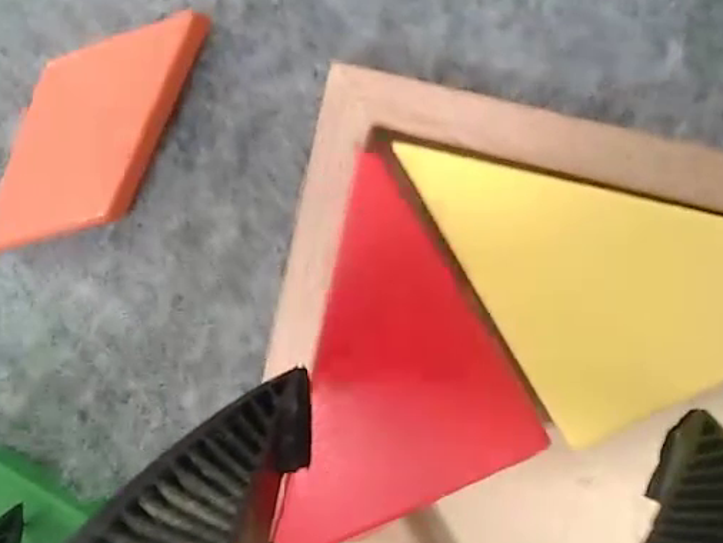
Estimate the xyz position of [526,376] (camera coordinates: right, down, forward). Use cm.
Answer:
(3.3, 2.1, 13.0)

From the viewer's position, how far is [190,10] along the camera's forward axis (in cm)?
14.1

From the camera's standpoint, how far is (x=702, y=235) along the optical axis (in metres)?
0.118

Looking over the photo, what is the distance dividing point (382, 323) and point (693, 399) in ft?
0.212

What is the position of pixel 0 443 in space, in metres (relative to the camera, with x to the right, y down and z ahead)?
(-0.094, 0.045, 0.168)

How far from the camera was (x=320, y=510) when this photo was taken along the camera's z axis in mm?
145

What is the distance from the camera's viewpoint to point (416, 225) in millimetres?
131

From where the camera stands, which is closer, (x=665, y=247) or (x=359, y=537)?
(x=665, y=247)

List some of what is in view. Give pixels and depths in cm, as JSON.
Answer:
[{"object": "red triangle", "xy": [395, 355], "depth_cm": 13.6}]

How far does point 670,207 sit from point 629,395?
3.7 cm

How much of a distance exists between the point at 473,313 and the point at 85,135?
0.316 ft

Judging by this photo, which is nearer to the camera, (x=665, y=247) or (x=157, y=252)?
(x=665, y=247)

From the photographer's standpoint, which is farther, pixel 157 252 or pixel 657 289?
pixel 157 252

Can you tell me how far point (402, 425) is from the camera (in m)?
0.137

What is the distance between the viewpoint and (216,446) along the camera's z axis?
10.4 cm

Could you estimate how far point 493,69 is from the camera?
131mm

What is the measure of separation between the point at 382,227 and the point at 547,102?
4.1cm

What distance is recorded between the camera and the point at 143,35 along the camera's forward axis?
14.6 centimetres
